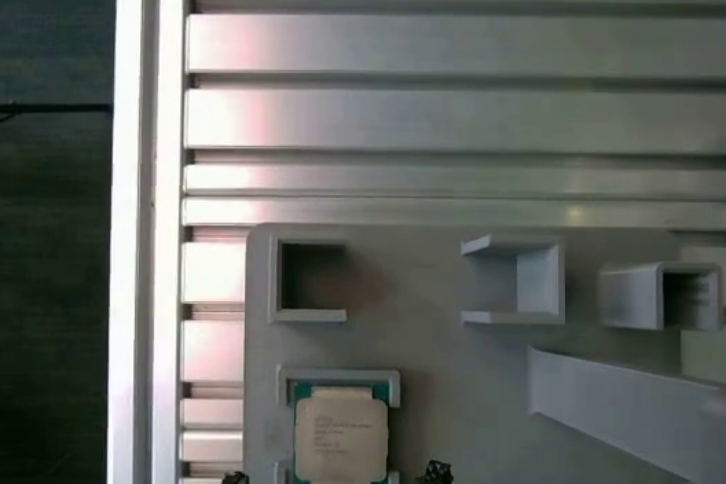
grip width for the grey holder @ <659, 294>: 2.8 centimeters.
